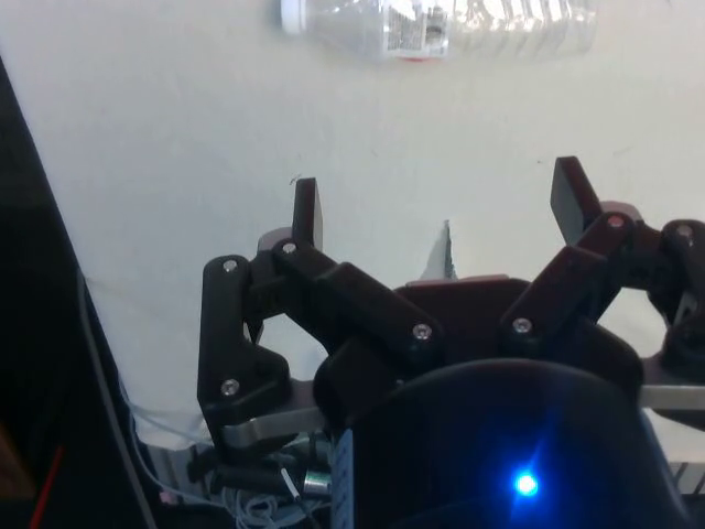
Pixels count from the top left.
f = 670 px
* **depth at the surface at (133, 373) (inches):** 31.4
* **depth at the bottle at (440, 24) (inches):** 18.6
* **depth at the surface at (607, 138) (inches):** 23.7
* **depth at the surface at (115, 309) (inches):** 28.8
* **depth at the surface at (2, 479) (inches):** 40.2
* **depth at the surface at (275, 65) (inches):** 21.8
